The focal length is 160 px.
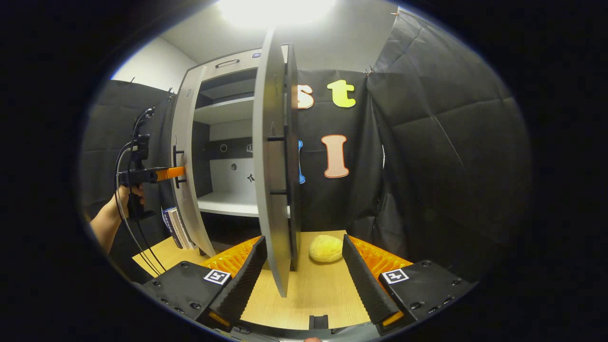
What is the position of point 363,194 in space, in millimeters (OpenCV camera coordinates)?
(146, 55, 361)

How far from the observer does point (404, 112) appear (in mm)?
199

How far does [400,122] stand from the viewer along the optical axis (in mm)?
220

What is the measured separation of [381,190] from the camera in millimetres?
339

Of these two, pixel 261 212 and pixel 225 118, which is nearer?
pixel 261 212

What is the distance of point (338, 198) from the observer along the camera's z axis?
37.2cm

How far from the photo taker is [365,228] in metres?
0.36

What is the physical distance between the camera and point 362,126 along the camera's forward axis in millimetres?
353

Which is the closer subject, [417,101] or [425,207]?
[417,101]

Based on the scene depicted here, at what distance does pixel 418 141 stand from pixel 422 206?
4.98 inches

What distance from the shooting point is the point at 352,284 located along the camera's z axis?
163 millimetres

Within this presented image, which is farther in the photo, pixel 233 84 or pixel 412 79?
pixel 233 84

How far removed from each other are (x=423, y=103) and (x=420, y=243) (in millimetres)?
282

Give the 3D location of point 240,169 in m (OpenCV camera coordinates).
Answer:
(-0.128, -0.011, 0.282)

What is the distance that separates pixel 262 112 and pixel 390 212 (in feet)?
1.16

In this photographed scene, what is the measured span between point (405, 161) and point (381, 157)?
9.4cm

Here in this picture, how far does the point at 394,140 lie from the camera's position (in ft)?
0.85

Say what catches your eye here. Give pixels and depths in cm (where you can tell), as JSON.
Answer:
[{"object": "wooden desk", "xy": [313, 294]}, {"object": "yellow sponge", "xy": [326, 248], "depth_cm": 23.4}]
